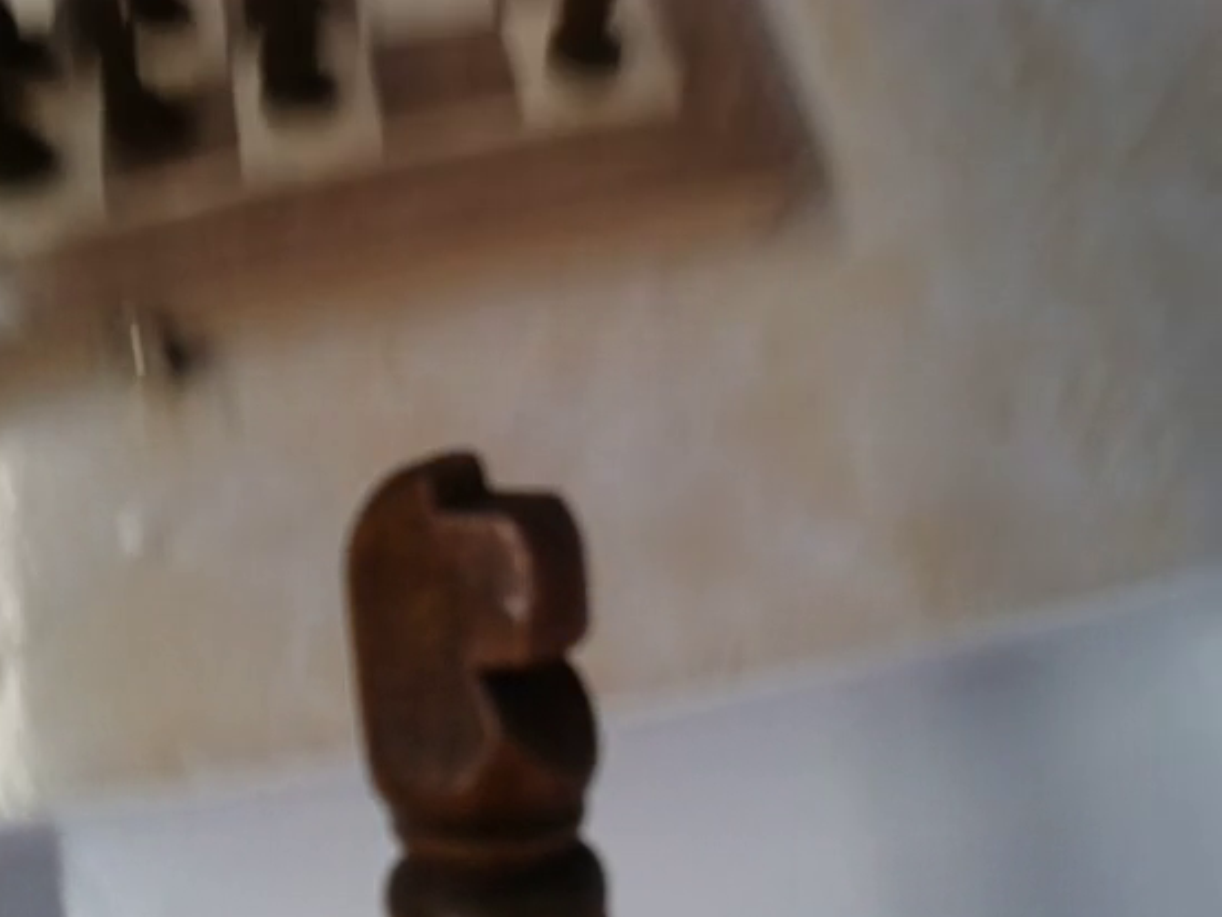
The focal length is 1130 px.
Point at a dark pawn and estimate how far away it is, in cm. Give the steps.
Location: (586, 43)
Opposite edges: (555, 30), (613, 30)
Size in the image = 613 - 555 = 58 px
Physical size ≈ 1.2 cm
Depth = focal length * physical size / size in the image = 1130 * 1.2 / 58 = 23.4 cm
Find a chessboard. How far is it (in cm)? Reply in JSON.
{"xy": [51, 146], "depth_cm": 23.2}
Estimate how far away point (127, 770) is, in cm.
22.0
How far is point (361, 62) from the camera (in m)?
0.236
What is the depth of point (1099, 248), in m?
0.249
